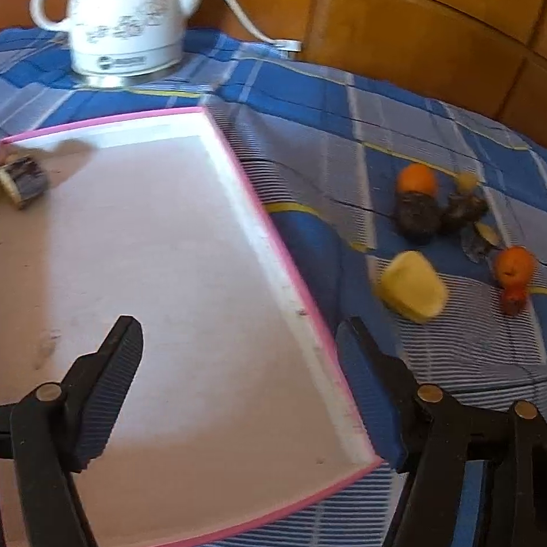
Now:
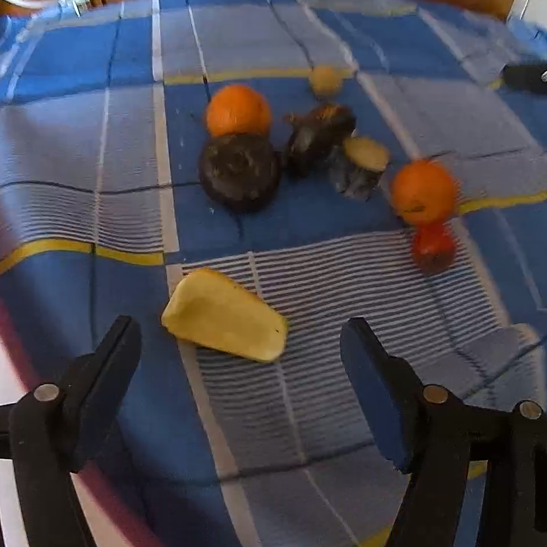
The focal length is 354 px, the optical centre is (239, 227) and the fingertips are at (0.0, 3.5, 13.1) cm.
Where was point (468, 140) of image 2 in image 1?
[544, 253]
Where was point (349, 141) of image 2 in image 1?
[479, 223]
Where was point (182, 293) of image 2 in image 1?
[398, 262]
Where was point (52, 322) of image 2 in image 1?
[308, 255]
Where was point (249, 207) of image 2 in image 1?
[418, 240]
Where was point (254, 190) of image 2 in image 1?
[427, 230]
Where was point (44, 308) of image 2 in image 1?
[302, 245]
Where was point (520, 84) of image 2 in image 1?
out of view
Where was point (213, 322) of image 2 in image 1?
[410, 285]
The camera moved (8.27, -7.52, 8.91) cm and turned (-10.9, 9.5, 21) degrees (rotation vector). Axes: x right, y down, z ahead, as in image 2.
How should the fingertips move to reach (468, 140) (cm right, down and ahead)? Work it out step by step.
In image 1: (544, 253)
Lens distortion: too large to triangulate
Estimated depth ~ 24.4 cm
Right of the camera ~ 19.1 cm
Down from the camera ~ -7.2 cm
Offset = (right, down, depth) - fingertips = (19.1, -7.2, 24.4) - (0.0, 3.5, 13.1) = (19.1, -10.7, 11.3) cm
Is that point where the fingertips would close? no
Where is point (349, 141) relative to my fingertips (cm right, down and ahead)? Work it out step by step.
In image 1: (479, 223)
Lens distortion: too large to triangulate
Estimated depth ~ 19.8 cm
Right of the camera ~ 6.5 cm
Down from the camera ~ -5.1 cm
Offset = (right, down, depth) - fingertips = (6.5, -5.1, 19.8) - (0.0, 3.5, 13.1) = (6.5, -8.6, 6.7) cm
Is that point where the fingertips would close? no
